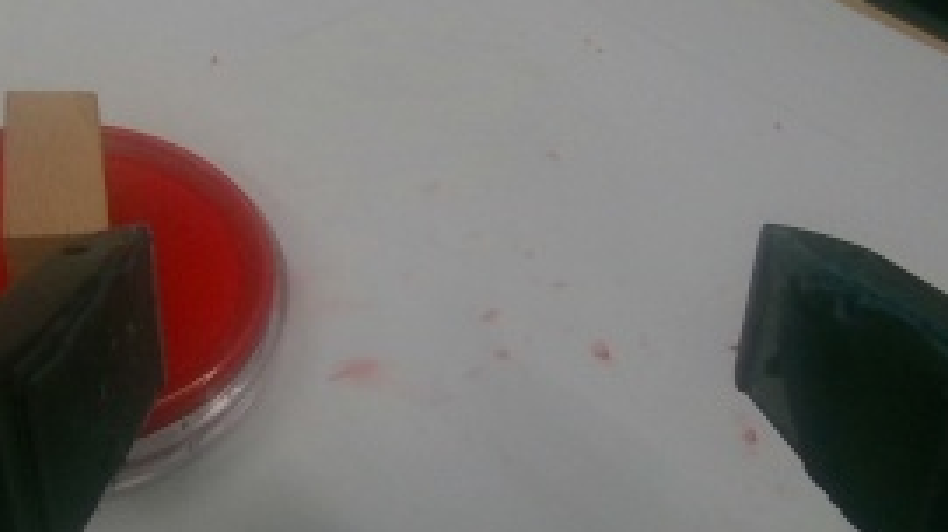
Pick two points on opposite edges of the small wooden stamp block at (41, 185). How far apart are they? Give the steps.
Physical size ~ 1.4 cm
Opposite edges: (5, 185), (103, 185)
Apparent size = 103 - 5 = 98 px
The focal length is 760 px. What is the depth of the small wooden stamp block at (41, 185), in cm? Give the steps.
Distance from the camera = focal length * physical size / apparent size = 760 * 1.4 / 98 = 10.9 cm
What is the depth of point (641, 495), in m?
0.152
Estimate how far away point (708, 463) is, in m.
0.162
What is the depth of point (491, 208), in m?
0.202
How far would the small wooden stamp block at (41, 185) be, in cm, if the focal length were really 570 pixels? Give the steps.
Distance from the camera = focal length * physical size / apparent size = 570 * 1.4 / 98 = 8.1 cm
